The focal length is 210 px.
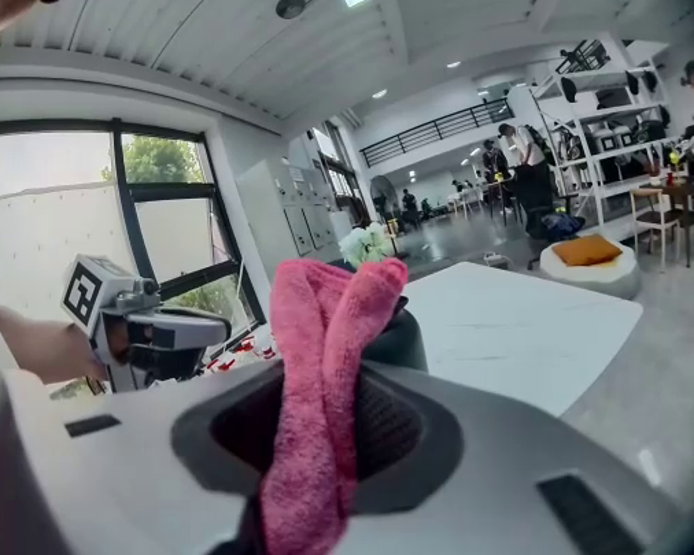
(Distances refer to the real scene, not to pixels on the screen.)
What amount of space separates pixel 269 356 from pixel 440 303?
3.331 feet

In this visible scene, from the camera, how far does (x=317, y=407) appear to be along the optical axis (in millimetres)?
82

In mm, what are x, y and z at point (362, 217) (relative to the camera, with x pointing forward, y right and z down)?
(3860, 318, -1150)

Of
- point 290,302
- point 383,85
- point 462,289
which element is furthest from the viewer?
point 383,85

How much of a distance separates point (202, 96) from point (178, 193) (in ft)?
3.257

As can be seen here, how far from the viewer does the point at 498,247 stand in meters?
2.456

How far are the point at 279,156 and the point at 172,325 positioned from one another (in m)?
2.898

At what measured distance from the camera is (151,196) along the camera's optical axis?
115.6 cm

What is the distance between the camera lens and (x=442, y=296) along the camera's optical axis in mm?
659

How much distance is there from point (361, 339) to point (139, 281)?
26.4cm

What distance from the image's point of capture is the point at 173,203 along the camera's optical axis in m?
1.390

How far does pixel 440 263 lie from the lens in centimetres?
261.8

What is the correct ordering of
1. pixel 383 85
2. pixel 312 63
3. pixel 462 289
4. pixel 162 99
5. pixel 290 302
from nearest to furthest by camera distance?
1. pixel 290 302
2. pixel 462 289
3. pixel 162 99
4. pixel 312 63
5. pixel 383 85

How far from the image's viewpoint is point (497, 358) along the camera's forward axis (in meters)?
0.343

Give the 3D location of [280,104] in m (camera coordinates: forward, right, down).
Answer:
(2.073, -0.818, -2.265)

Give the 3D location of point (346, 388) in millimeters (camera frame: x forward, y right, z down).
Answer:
(85, 1, 48)

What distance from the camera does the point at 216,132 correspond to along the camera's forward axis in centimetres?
153.9

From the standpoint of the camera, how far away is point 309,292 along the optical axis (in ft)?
0.340

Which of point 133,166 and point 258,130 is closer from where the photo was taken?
point 133,166

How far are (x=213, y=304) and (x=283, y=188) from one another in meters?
1.317

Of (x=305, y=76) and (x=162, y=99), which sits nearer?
(x=162, y=99)

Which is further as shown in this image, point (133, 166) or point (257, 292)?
point (257, 292)

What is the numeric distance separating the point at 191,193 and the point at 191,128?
763 mm
